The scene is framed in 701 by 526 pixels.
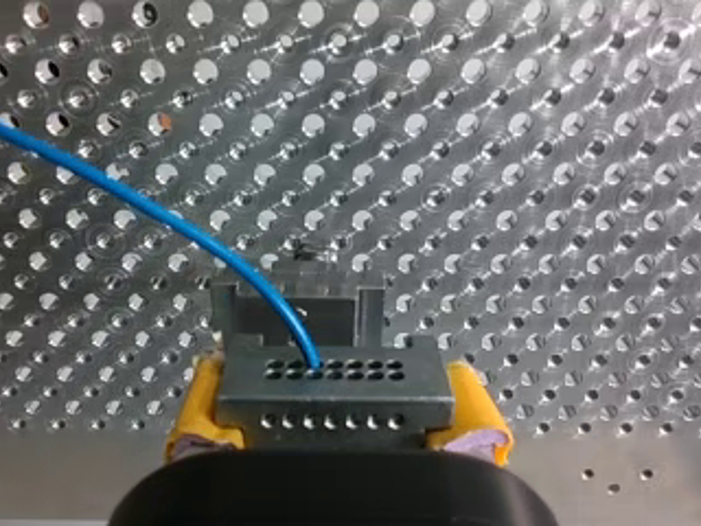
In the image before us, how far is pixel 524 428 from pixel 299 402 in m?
0.242

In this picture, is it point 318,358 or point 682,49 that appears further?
point 682,49

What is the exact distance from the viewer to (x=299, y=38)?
0.244m

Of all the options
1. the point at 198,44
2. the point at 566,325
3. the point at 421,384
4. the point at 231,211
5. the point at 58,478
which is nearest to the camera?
the point at 421,384

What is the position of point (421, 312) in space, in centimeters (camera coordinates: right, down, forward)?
(3.2, 2.2, 29.6)

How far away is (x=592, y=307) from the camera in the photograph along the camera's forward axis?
0.968ft

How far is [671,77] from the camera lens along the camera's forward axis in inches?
9.90

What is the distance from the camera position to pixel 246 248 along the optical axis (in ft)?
0.921

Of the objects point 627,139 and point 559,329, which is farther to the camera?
point 559,329

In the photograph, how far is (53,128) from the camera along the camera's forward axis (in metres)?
0.259

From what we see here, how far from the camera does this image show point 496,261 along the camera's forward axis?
287 mm

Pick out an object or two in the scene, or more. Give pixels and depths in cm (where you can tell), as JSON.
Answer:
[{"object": "small grey holder bracket", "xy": [299, 301]}, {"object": "grey connector", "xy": [331, 384], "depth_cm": 11.4}, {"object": "blue cable", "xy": [82, 169]}]

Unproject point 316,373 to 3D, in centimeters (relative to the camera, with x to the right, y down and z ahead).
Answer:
(-0.6, 2.0, 11.8)

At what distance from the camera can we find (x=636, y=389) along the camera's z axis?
31.6cm

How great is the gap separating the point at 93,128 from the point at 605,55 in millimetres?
196

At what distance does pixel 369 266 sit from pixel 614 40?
126mm

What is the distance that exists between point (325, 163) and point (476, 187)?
62mm

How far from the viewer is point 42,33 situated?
24.2 cm
